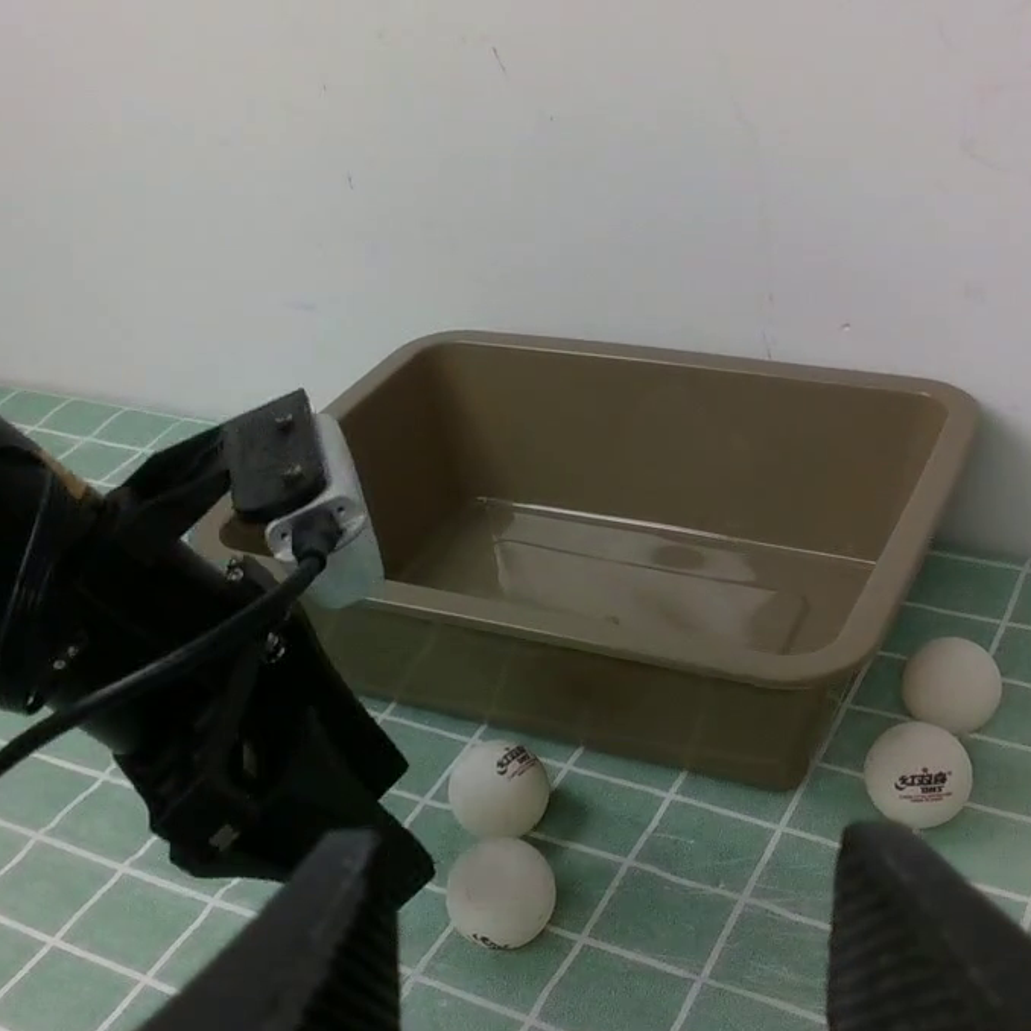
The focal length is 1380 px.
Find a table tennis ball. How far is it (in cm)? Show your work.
Location: (951, 678)
Opposite edges: (905, 666), (999, 699)
Apparent size = √((999 - 905)² + (699 - 666)²) = 100 px
Actual size ≈ 3.9 cm
Distance from the camera = focal length × actual size / apparent size = 1380 × 3.9 / 100 = 53.8 cm
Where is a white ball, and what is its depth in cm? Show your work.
Location: (498, 879)
Opposite edges: (501, 840), (501, 949)
Apparent size = 949 - 840 = 109 px
Actual size ≈ 3.9 cm
Distance from the camera = focal length × actual size / apparent size = 1380 × 3.9 / 109 = 49.4 cm
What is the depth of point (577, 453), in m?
0.72
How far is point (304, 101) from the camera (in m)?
0.71
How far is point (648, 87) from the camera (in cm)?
61.8
